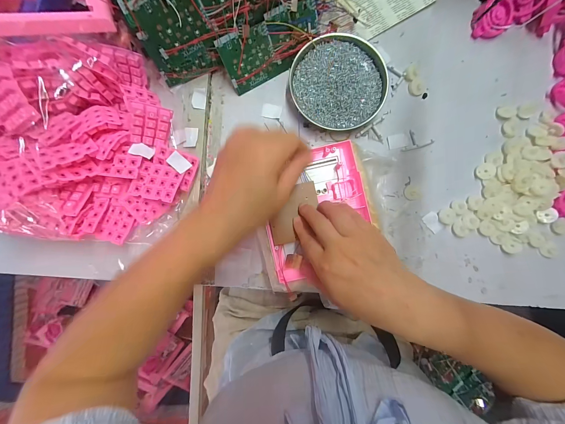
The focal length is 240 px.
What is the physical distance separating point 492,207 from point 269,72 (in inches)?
14.99

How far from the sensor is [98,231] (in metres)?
0.322

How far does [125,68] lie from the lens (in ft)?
1.044

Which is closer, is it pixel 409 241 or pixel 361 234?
pixel 361 234

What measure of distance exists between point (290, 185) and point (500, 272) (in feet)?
1.144

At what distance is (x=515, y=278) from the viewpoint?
348 millimetres

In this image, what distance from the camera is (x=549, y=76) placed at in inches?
14.08

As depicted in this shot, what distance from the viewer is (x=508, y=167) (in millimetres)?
345

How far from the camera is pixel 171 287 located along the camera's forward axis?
217 mm

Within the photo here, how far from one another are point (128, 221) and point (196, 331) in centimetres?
40.1

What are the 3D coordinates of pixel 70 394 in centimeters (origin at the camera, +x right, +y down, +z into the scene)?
(-17.5, 15.1, 19.8)

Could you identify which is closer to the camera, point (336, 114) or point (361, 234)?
point (361, 234)

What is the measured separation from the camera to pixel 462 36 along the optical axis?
364mm

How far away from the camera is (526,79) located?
1.160 feet

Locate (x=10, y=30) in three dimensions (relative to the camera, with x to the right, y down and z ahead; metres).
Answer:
(-0.296, -0.198, 0.262)

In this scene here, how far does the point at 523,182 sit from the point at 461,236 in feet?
0.365

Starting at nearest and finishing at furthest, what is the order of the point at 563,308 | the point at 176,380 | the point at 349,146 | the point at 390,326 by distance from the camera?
the point at 390,326
the point at 349,146
the point at 563,308
the point at 176,380

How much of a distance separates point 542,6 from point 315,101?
1.105 ft

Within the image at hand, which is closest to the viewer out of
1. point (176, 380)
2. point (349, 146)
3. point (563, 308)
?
point (349, 146)

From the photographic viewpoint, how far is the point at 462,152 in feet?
1.168

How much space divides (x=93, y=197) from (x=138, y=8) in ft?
0.765

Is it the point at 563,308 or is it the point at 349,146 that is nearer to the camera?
the point at 349,146

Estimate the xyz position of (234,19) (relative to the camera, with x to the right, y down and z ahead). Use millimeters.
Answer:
(-59, -238, 297)
